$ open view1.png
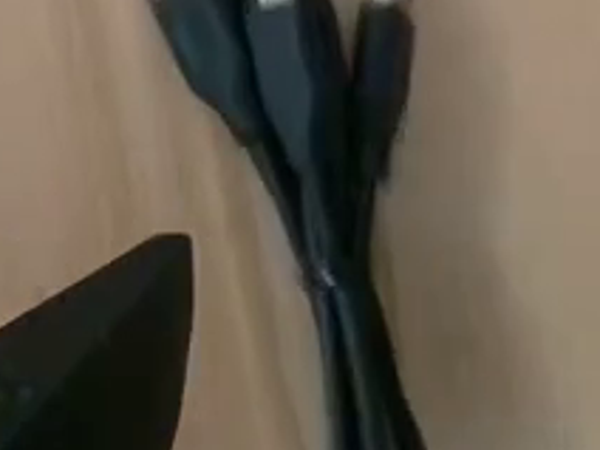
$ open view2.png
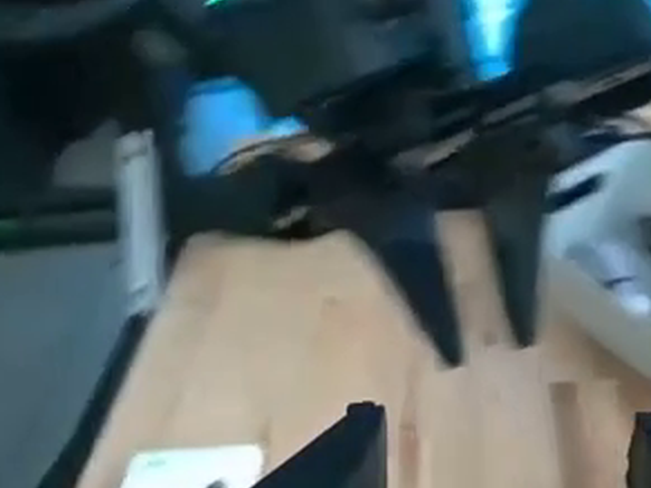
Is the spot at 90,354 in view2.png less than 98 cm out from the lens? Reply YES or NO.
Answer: NO.
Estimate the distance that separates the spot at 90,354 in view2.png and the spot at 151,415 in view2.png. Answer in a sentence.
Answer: That's roughly 149.6 cm.
